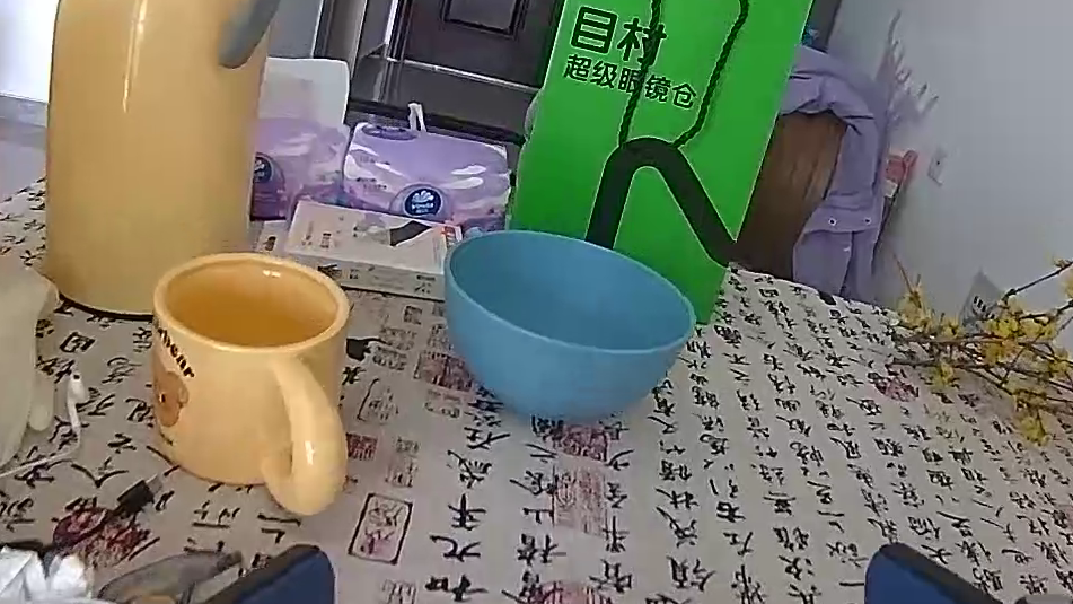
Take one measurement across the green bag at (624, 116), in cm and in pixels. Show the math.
Actual span ≈ 16.4 cm
Opposite edges: (542, 91), (762, 158)
Span in the image = sqrt((762 - 542)^2 + (158 - 91)^2) = 230 px
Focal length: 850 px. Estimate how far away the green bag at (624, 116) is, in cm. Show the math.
Distance from the camera = focal length * actual span / span in the image = 850 * 16.4 / 230 = 60.6 cm
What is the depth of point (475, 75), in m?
4.581
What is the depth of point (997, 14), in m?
1.767
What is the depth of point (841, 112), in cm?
119.7
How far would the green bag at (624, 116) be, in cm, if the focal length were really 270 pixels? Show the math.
Distance from the camera = focal length * actual span / span in the image = 270 * 16.4 / 230 = 19.3 cm
